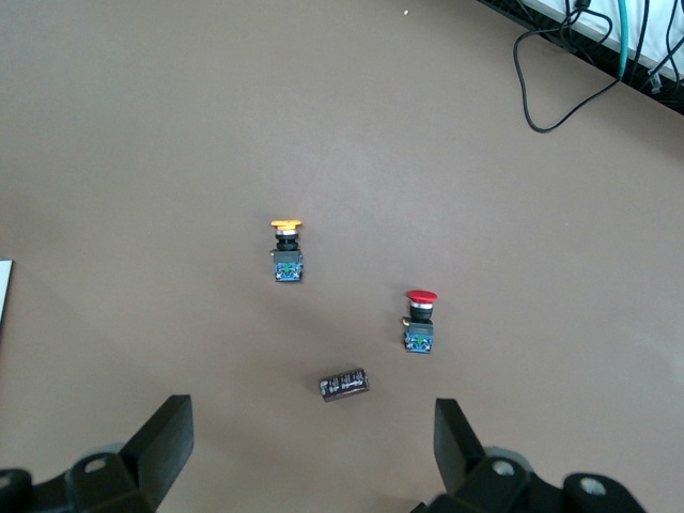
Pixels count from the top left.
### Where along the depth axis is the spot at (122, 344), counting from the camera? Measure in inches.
22.5 inches

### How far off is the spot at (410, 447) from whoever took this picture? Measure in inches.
22.5 inches

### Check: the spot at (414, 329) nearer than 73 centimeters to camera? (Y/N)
Y

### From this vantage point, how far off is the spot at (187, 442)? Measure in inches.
5.8 inches

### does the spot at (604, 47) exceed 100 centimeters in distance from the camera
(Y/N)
N

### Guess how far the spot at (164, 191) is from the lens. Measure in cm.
55.9 centimeters

